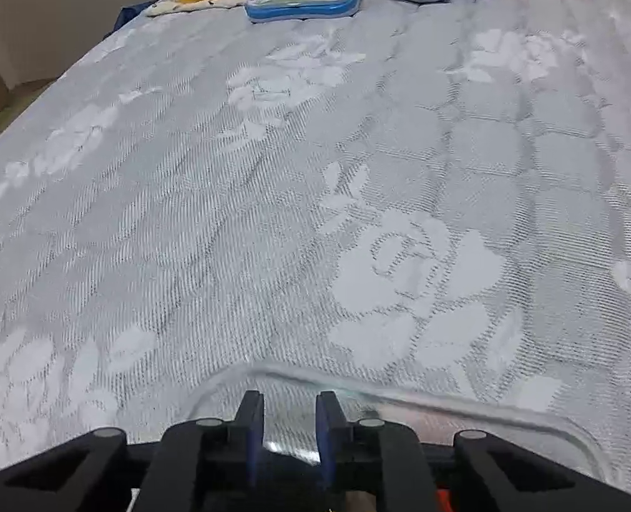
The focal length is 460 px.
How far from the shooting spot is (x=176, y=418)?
24.4 cm

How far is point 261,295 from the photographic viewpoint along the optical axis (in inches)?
11.46

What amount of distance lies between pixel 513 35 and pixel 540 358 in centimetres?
42.1

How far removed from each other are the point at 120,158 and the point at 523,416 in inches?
15.63

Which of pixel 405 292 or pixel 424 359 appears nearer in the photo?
pixel 424 359

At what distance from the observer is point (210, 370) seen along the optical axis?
26.2 centimetres

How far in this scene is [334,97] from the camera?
423mm

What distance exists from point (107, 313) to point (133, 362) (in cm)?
4.8

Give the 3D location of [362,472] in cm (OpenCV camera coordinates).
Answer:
(1.0, 4.4, 8.7)

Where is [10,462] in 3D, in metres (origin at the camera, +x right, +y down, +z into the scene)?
(-0.196, 0.130, 0.231)

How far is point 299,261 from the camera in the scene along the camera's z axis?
304 mm

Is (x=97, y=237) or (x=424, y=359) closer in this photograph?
(x=424, y=359)

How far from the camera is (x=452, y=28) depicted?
504 millimetres

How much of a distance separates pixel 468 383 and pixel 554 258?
4.32 inches

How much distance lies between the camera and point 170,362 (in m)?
0.268

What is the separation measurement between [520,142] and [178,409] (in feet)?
1.077

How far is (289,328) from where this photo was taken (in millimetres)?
274

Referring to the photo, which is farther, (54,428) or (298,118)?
(298,118)

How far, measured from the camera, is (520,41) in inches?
18.63

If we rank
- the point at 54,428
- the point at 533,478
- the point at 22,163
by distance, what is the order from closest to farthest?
the point at 533,478 < the point at 54,428 < the point at 22,163

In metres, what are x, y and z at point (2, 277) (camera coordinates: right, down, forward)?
(-0.270, 0.014, 0.337)

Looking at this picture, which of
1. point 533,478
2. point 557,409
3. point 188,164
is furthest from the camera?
point 188,164

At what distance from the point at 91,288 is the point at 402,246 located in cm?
22.3
